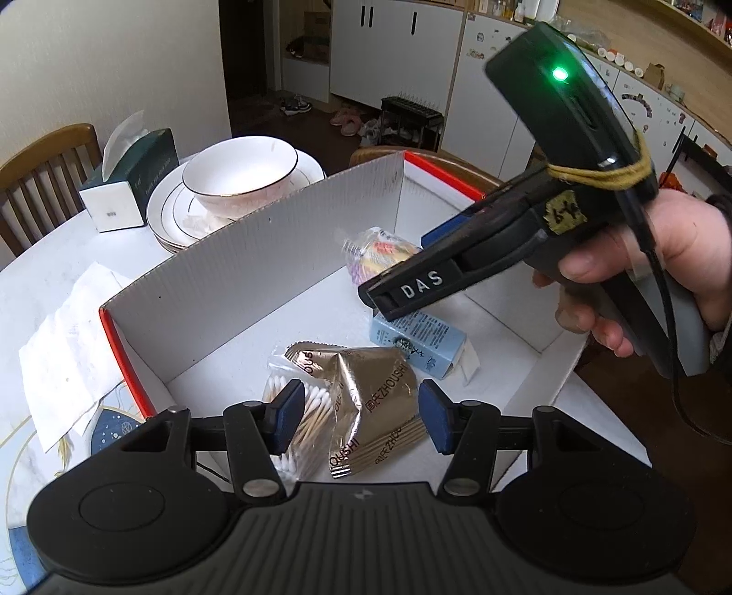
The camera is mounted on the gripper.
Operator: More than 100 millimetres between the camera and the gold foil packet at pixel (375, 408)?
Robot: Yes
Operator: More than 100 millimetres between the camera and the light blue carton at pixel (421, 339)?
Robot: Yes
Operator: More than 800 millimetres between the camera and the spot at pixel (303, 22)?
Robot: Yes
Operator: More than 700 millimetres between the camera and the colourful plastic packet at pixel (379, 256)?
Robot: No
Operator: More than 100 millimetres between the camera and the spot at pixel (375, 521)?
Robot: No
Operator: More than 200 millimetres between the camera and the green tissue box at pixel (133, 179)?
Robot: Yes
